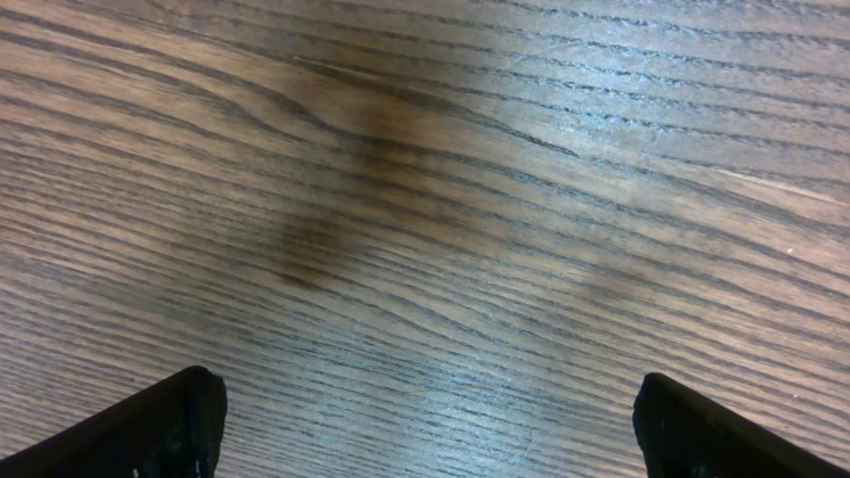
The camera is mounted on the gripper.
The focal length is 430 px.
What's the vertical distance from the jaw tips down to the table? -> 1.2 in
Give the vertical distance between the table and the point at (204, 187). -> 0.0 in
